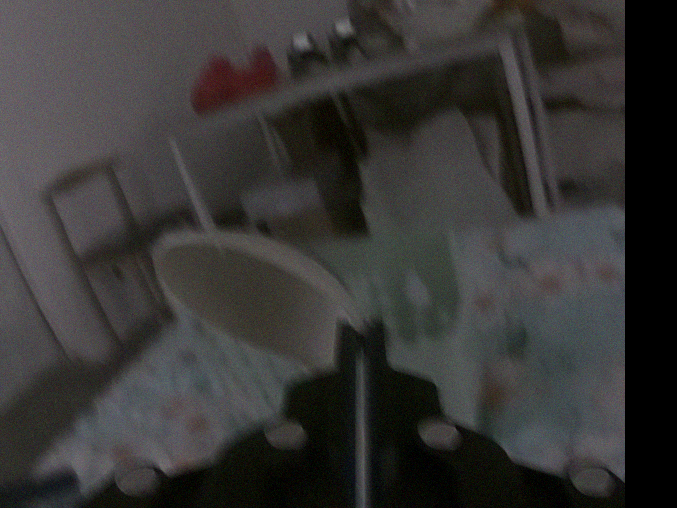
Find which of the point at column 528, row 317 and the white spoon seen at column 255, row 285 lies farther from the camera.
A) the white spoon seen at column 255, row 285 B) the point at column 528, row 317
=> B
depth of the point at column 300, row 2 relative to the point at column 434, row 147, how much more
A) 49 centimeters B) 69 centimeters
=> B
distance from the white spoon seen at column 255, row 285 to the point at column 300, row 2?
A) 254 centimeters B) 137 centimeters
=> A
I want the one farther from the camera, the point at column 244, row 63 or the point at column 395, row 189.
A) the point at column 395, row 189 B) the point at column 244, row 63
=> B
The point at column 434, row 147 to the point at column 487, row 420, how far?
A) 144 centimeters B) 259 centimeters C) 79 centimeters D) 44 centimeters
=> A
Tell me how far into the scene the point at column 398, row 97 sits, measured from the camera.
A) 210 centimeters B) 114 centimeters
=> A
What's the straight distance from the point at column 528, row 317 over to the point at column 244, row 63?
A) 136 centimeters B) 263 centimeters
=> B
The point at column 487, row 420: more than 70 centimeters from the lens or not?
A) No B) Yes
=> A
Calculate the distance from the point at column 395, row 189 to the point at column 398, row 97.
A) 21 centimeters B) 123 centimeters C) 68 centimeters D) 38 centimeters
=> C
